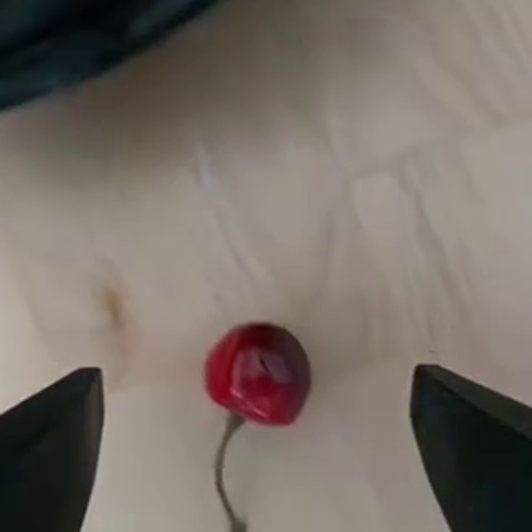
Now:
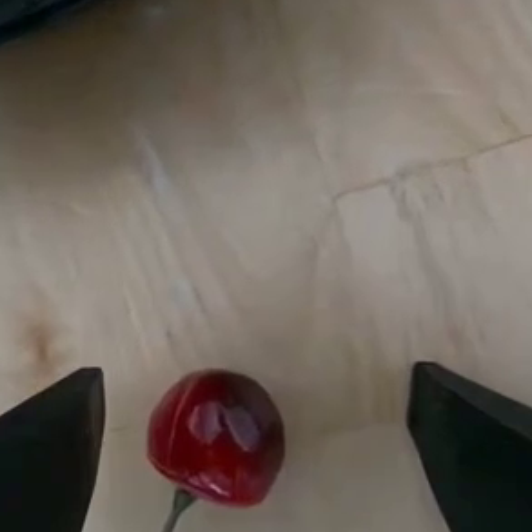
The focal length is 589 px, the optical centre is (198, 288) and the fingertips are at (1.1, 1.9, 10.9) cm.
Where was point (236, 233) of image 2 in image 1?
[269, 211]
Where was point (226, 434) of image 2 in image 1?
[265, 372]
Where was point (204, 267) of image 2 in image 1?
[243, 241]
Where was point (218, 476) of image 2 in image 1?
[260, 403]
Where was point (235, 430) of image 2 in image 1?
[272, 369]
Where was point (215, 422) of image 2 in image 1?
[256, 363]
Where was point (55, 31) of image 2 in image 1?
[123, 66]
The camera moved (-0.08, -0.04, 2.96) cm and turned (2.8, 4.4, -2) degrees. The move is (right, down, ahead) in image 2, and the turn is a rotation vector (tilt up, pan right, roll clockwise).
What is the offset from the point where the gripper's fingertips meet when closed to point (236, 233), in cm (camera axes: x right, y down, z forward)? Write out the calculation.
Match in image 1: (269, 211)
Lens distortion: small, but the point shifts too little to triangulate reliably
Depth by eye ≈ 12.0 cm
Right of the camera = (x - centre x) · depth / focal length = (236 - 198) · 12.0 / 589 = 0.8 cm
Down from the camera = (y - centre y) · depth / focal length = (233 - 288) · 12.0 / 589 = -1.1 cm
Offset = (right, down, depth) - fingertips = (0.8, -1.1, 12.0) - (1.1, 1.9, 10.9) = (-0.3, -3.0, 1.1) cm
Between the fingers? no
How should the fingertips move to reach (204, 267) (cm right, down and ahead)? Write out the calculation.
Match in image 1: (243, 241)
Lens distortion: small
Corrected for the turn = (243, 241) rotated by (-2.8, -4.4, 2) degrees = (199, 271)
Shift in x = 199 - 204 = -5 px, too small to triangulate
Depth by eye ≈ 12.1 cm
Right of the camera = (x - centre x) · depth / focal length = (204 - 198) · 12.1 / 589 = 0.1 cm
Down from the camera = (y - centre y) · depth / focal length = (267 - 288) · 12.1 / 589 = -0.4 cm
Offset = (right, down, depth) - fingertips = (0.1, -0.4, 12.1) - (1.1, 1.9, 10.9) = (-1.0, -2.3, 1.2) cm
Between the fingers? no
